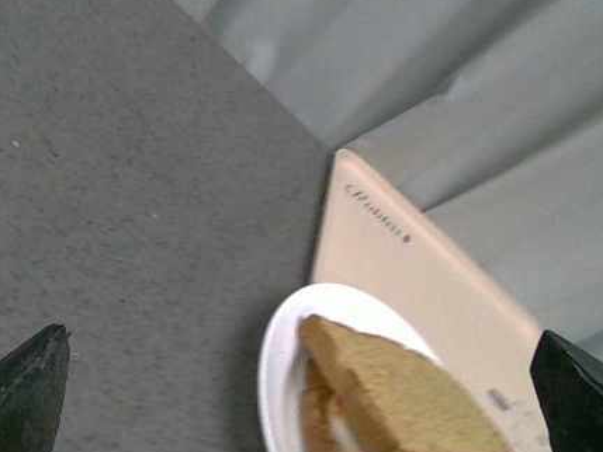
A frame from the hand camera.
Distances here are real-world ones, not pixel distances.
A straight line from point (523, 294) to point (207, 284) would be 0.497 m long.
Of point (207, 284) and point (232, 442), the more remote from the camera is point (207, 284).
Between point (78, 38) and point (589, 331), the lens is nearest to point (78, 38).
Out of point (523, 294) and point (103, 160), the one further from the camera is point (523, 294).
